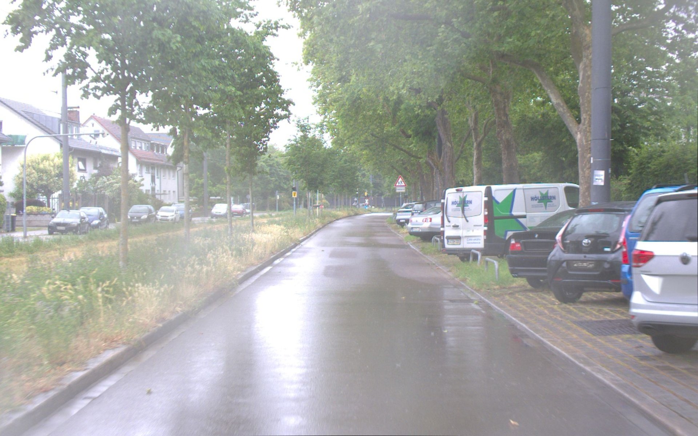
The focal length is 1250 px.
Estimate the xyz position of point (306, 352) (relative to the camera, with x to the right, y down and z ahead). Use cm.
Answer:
(-41, 140, 1257)

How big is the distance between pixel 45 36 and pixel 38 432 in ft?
33.5

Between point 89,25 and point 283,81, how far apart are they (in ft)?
50.0

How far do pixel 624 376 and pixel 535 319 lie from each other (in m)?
5.31

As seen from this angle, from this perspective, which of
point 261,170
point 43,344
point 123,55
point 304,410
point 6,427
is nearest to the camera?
point 6,427

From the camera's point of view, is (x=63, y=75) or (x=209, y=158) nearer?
(x=63, y=75)

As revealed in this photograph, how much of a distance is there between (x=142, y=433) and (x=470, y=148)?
71295 mm

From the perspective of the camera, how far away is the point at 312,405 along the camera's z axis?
9.22 metres

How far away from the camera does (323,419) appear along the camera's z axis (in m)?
8.82

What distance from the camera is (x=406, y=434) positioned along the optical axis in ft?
27.1

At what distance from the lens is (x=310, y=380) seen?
34.6 ft

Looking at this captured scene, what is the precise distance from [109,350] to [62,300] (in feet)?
4.81

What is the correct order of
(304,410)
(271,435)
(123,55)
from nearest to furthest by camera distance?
1. (271,435)
2. (304,410)
3. (123,55)

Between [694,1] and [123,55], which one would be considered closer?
[123,55]

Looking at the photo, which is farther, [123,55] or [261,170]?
[261,170]

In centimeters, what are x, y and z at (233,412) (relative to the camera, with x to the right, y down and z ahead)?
(-82, 142, 899)

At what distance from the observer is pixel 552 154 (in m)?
62.8

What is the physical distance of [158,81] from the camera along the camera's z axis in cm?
1724

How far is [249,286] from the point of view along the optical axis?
21.0 meters

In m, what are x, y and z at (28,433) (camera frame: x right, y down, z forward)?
(-2.04, 1.40, 8.00)

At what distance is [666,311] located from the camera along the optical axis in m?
11.3

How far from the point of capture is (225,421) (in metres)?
8.71

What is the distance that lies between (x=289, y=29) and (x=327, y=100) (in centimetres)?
4814
